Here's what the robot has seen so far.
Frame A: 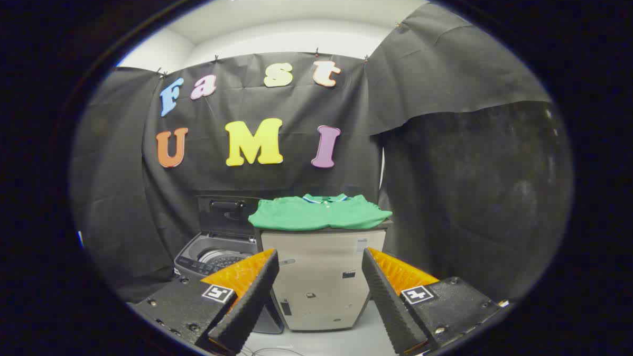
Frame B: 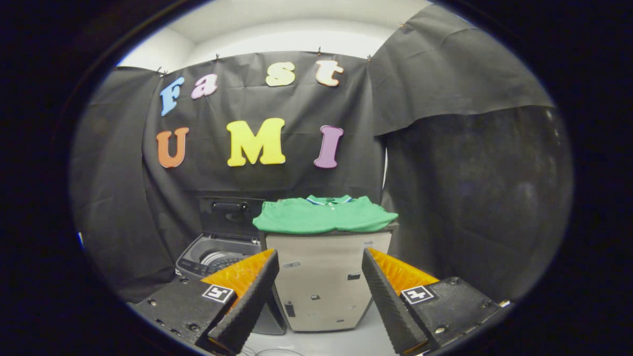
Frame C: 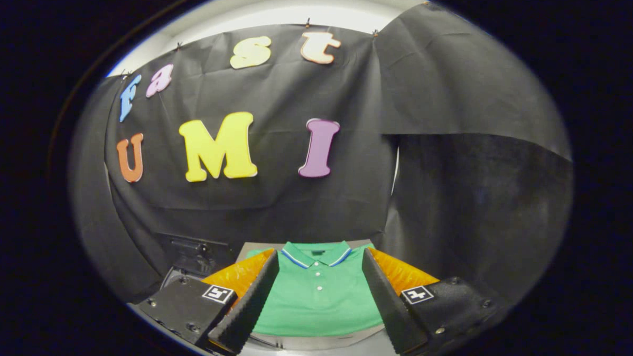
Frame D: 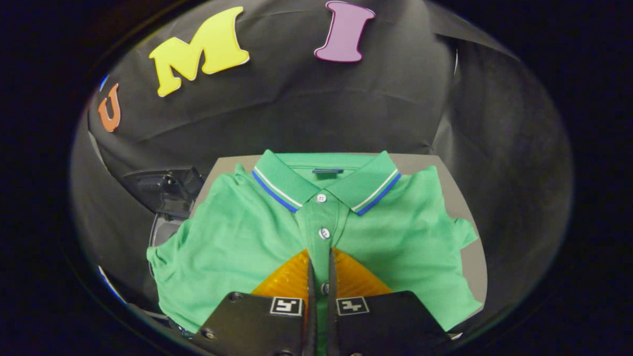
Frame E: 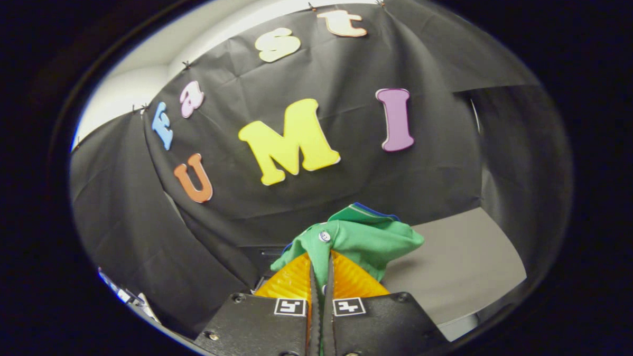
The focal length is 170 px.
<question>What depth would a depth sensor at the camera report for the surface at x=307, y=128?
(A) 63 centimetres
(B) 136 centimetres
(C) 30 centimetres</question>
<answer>A</answer>
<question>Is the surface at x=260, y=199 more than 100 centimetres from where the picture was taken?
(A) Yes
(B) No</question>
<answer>B</answer>
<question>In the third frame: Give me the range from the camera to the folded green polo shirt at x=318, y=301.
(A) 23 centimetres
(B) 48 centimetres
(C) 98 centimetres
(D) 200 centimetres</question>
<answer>A</answer>
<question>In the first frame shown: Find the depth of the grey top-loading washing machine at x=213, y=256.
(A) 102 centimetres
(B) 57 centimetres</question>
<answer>B</answer>
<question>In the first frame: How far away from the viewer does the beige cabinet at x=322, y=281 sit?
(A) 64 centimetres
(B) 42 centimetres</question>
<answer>B</answer>
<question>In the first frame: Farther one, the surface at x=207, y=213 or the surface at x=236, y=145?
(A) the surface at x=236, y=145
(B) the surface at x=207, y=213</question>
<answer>A</answer>
